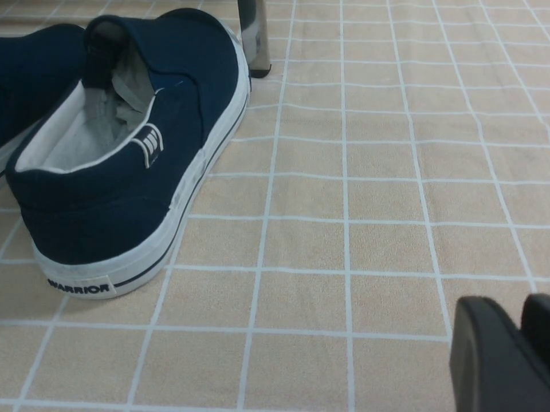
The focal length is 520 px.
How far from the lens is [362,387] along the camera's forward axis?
0.231m

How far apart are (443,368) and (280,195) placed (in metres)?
0.142

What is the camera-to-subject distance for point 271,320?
10.17 inches

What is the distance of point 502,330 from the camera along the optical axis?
3.64 inches

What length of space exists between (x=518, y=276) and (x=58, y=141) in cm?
25.5

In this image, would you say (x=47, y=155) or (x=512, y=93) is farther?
(x=512, y=93)

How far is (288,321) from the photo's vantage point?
25.7cm

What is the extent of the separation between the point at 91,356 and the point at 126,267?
0.044 metres

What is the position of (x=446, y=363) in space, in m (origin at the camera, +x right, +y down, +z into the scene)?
(0.080, 0.074, 0.238)

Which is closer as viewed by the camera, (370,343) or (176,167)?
(370,343)

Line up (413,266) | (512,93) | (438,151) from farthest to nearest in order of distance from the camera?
1. (512,93)
2. (438,151)
3. (413,266)

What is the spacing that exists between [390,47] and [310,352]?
0.317 m

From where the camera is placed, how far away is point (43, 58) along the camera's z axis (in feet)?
1.156

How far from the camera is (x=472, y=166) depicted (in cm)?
34.1

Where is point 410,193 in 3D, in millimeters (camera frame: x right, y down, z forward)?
(85, -8, 324)

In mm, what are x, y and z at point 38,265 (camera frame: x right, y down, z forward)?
(-128, 32, 291)

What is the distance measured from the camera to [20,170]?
0.760 ft

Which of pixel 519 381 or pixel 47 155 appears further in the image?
pixel 47 155

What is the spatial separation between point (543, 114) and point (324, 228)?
8.12 inches

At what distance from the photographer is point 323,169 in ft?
1.126

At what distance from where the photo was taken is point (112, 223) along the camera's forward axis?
247 mm

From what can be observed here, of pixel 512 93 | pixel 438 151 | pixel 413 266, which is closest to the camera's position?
pixel 413 266

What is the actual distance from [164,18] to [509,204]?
0.897 feet
